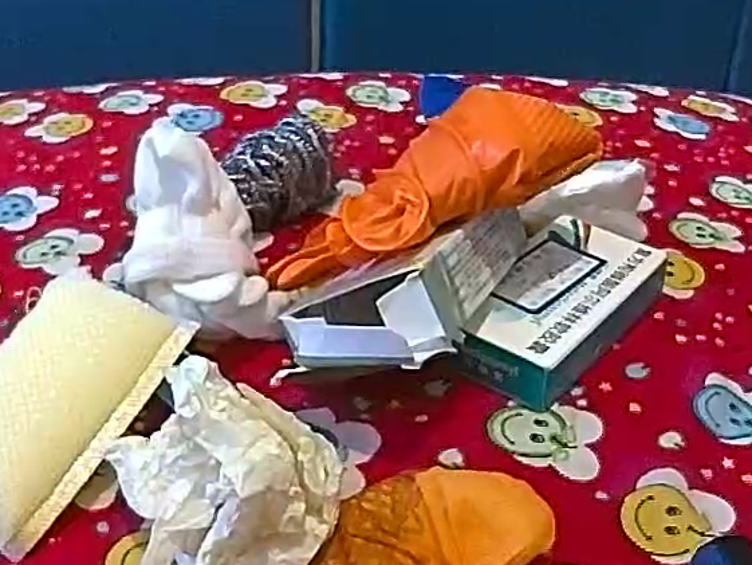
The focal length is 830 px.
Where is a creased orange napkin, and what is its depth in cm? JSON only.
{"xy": [493, 148], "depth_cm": 25.2}
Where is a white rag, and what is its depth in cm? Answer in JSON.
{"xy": [188, 262], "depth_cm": 27.7}
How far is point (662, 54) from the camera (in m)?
0.794
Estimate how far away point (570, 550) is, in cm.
21.8
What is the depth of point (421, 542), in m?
0.196
